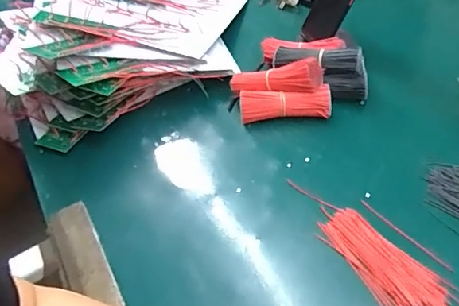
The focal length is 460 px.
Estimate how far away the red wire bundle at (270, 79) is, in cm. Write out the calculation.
Edge pixels: (232, 91), (323, 72)
Real span ≈ 12.5 cm
Span in pixels = sqrt((323 - 232)^2 + (91 - 72)^2) = 93 px
Distance = focal length * real span / span in pixels = 460 * 12.5 / 93 = 61.8 cm
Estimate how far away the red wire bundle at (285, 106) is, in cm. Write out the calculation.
Edge pixels: (239, 108), (331, 101)
Real span ≈ 12.4 cm
Span in pixels = sqrt((331 - 239)^2 + (108 - 101)^2) = 92 px
Distance = focal length * real span / span in pixels = 460 * 12.4 / 92 = 62.0 cm
